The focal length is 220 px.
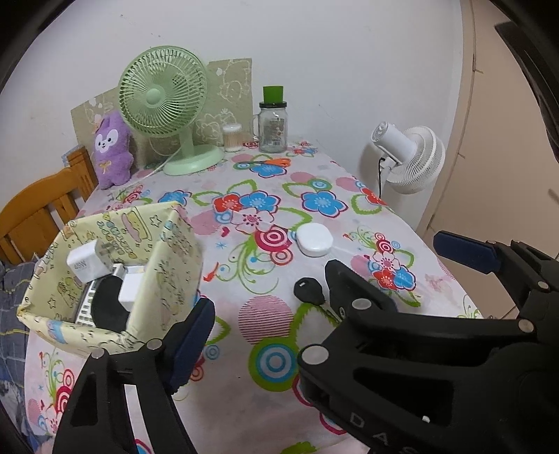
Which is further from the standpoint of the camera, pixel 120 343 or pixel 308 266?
pixel 308 266

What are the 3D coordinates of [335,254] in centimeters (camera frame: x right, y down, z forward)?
(7.2, 1.4, 28.0)

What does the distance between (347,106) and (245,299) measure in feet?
2.431

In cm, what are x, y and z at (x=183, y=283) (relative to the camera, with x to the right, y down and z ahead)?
(-9.4, 3.8, 18.9)

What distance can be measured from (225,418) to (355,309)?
166 mm

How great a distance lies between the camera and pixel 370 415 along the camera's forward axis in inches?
1.49

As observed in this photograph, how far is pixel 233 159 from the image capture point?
1.704 ft

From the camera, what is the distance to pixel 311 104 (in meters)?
0.605

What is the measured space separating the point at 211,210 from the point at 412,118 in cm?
94.9

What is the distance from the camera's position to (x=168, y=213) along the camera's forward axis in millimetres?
203

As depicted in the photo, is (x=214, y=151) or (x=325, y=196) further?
(x=214, y=151)

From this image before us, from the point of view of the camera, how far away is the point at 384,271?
25.5 centimetres

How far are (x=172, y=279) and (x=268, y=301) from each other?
107 mm

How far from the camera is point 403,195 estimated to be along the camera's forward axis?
104.1 cm

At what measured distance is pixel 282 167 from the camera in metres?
0.473

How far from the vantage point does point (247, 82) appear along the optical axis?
49.9 cm

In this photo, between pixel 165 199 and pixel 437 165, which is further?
pixel 437 165

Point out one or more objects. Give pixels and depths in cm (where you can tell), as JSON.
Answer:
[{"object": "white charger", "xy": [86, 262]}, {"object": "yellow patterned box", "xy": [168, 265], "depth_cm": 16.1}, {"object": "key", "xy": [309, 290], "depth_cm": 23.5}]
